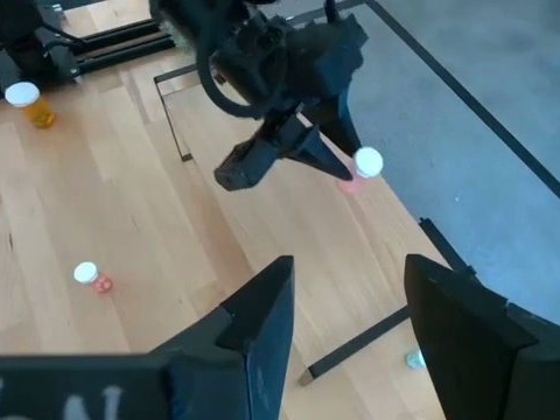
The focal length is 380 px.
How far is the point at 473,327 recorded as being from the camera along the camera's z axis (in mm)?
65

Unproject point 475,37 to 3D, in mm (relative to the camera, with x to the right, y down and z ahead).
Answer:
(1112, -981, 2017)

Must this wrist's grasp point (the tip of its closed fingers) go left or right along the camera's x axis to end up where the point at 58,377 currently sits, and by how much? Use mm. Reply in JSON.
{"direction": "left", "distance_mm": 40}

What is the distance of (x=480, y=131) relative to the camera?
1707mm

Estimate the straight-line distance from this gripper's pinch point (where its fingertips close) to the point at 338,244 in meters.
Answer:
0.323

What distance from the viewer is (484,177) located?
1588 millimetres

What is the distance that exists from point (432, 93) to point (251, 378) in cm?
200.0

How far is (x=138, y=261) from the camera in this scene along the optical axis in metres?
0.577

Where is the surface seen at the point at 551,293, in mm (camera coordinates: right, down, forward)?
(1064, 328, 1364)

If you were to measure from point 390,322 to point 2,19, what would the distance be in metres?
0.730

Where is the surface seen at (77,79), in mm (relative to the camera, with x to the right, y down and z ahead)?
(-382, -247, 736)

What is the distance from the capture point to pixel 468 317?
0.216ft

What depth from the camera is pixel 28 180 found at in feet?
2.091

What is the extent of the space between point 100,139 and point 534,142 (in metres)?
1.848

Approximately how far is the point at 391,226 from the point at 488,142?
1.540 metres

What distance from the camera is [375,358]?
0.515 m

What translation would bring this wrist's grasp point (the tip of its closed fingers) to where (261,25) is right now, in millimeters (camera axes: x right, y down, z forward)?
(-33, -155, 169)

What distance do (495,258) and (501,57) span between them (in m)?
1.215

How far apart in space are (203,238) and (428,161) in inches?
51.79

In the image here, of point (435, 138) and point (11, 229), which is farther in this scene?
point (435, 138)

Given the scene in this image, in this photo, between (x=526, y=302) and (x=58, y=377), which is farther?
(x=526, y=302)

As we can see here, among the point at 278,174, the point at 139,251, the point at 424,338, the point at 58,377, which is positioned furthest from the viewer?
the point at 139,251

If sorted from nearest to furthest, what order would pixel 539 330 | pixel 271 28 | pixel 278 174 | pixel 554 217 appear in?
pixel 539 330 < pixel 271 28 < pixel 278 174 < pixel 554 217

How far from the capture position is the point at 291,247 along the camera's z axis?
1.392 feet

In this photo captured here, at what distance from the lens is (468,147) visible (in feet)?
5.446

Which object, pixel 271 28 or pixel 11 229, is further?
pixel 11 229

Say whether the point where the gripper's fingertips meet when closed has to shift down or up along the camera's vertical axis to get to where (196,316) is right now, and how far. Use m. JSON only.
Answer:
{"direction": "down", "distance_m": 0.133}
